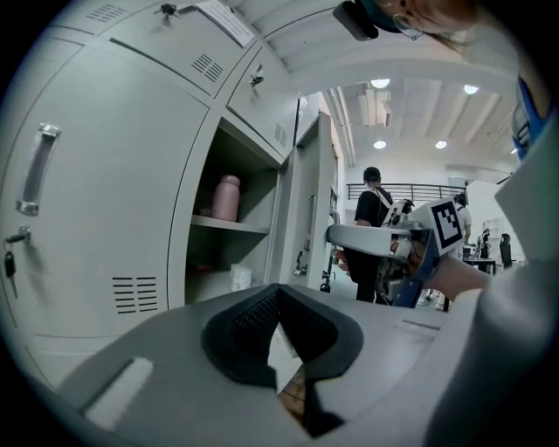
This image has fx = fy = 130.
Question: So how far away from us is the open locker near column 229, row 235 in this picture?
Answer: ~57.5 cm.

Question: Point column 291, row 227 from the pink bottle near column 225, row 198, distance?
Answer: ~20.5 cm.

Question: distance from camera to point column 291, row 227?
Answer: ~27.9 cm.

